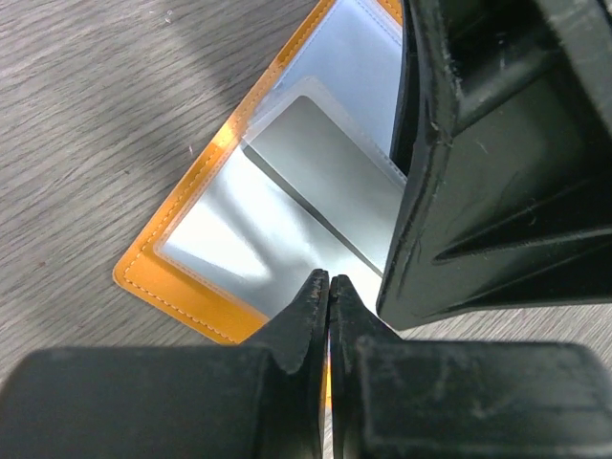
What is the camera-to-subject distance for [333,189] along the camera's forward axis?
0.167 m

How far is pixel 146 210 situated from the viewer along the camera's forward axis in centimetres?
14.9

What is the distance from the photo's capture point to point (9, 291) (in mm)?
136

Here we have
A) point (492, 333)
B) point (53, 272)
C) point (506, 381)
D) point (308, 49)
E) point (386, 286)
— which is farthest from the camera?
point (492, 333)

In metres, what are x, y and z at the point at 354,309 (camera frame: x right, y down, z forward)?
(0.012, 0.020, 0.103)

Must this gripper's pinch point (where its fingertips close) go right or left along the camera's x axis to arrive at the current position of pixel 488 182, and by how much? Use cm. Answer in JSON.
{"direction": "right", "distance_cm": 3.1}

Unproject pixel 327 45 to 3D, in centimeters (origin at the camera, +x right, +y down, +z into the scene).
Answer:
(0.9, -7.5, 16.8)

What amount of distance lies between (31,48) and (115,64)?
0.078 ft

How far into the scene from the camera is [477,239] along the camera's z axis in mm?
96

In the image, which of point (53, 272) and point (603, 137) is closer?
point (603, 137)

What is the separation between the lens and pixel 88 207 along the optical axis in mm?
143

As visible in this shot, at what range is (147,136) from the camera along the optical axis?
0.488 ft

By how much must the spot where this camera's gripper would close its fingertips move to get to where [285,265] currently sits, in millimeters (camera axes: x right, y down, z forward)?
(-16, -5, 14)

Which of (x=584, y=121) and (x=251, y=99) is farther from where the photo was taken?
(x=251, y=99)

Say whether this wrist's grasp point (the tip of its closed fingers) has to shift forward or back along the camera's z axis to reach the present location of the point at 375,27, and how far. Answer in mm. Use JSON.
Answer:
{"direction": "forward", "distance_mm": 25}

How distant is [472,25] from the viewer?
60mm

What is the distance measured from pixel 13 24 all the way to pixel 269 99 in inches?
3.25

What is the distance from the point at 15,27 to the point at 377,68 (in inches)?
5.02

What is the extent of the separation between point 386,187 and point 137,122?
0.322 feet

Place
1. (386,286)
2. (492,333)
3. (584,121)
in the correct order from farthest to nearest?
(492,333)
(386,286)
(584,121)

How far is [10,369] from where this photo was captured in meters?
0.136

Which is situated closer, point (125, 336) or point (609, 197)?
point (609, 197)

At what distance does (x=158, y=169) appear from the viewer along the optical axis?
15.0cm

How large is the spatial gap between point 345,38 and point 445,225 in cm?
11.0

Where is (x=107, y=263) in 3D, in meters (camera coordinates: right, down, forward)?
(-0.067, 0.012, 0.145)

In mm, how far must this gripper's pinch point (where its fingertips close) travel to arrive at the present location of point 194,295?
48
